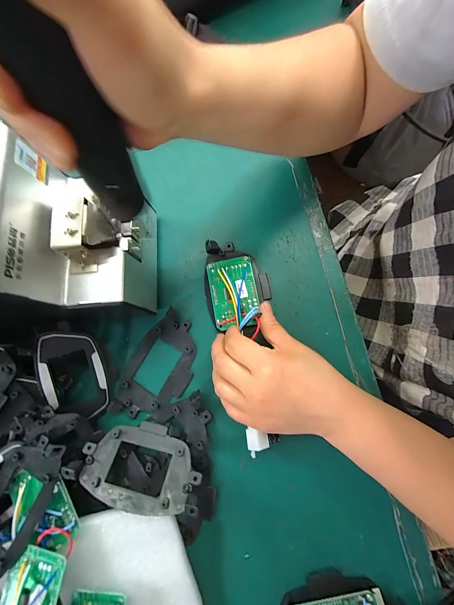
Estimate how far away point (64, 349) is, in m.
0.260
